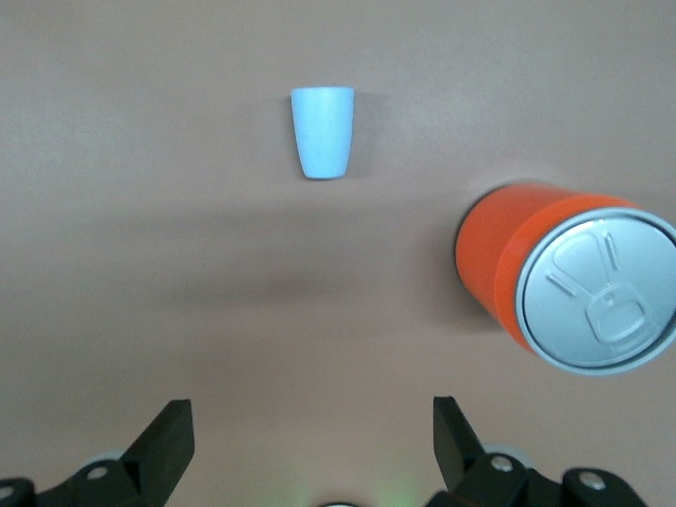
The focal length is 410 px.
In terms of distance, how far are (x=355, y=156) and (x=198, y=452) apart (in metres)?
0.55

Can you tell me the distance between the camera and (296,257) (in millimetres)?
595

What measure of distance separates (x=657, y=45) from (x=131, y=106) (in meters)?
0.69

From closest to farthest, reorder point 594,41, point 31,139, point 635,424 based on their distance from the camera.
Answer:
point 594,41 → point 31,139 → point 635,424

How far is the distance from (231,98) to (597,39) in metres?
0.48

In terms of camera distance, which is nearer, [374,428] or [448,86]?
[448,86]

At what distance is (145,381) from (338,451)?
333mm

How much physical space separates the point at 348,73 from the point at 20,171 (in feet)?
1.59

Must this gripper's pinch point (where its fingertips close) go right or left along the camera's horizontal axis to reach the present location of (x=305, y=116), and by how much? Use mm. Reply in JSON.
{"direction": "left", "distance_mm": 30}

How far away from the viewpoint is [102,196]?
0.58 meters

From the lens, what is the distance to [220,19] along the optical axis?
0.52 m

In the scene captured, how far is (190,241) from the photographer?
595 millimetres

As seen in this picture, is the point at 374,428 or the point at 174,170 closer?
the point at 174,170

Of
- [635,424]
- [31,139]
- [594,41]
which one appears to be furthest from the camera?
[635,424]

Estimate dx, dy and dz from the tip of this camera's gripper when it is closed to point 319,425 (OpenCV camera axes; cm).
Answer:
(-2.3, 21.6, 49.7)

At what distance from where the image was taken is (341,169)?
1.702 feet

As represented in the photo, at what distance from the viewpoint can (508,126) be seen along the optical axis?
54.2 cm

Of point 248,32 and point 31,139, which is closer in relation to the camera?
point 248,32

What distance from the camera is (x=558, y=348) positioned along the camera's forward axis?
15.65 inches

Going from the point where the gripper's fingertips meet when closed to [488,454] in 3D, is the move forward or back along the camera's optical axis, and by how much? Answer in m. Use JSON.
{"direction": "back", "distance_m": 0.054}

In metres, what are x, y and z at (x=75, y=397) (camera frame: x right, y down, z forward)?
(-0.434, 0.234, 0.663)

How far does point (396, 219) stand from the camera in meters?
0.58

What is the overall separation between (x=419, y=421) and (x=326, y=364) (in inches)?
7.01

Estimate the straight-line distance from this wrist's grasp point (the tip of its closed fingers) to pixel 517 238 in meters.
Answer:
0.31

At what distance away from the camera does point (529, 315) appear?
0.39m

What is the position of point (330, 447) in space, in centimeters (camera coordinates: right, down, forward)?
(-1.7, 31.6, 66.9)

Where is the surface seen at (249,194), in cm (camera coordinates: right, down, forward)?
(-12.8, -8.5, 57.6)
